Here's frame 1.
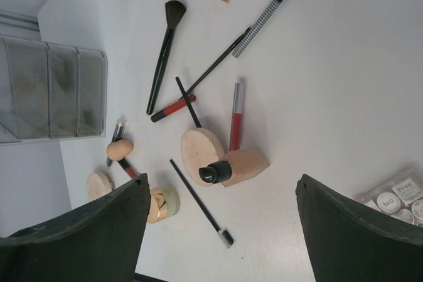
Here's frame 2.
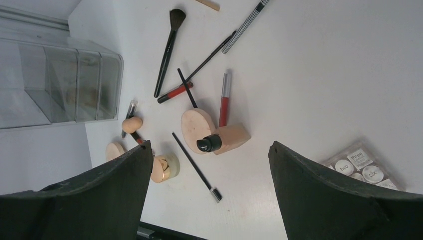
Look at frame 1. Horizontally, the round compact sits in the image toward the right.
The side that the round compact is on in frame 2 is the right.
